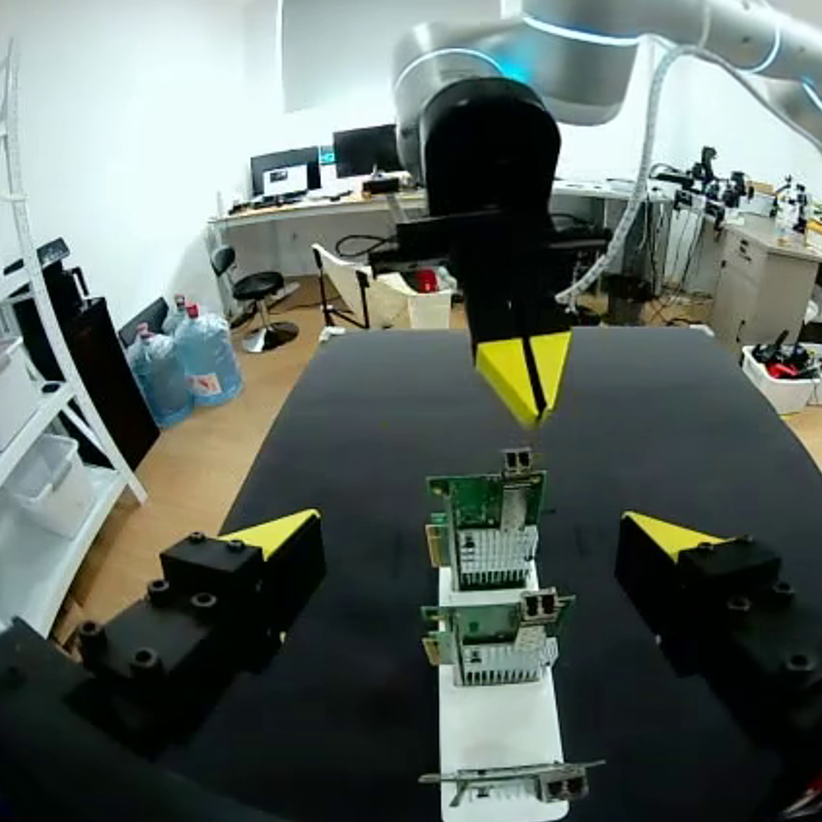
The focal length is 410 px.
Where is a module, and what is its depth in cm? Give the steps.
Location: (484, 533)
Endpoints: (430, 519), (537, 519)
Size in pixels = 537 - 430 = 107 px
True size ~ 6.5 cm
Depth = focal length * true size / size in pixels = 410 * 6.5 / 107 = 24.9 cm
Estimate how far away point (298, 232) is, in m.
2.836
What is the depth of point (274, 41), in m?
2.062
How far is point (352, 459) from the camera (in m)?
0.430
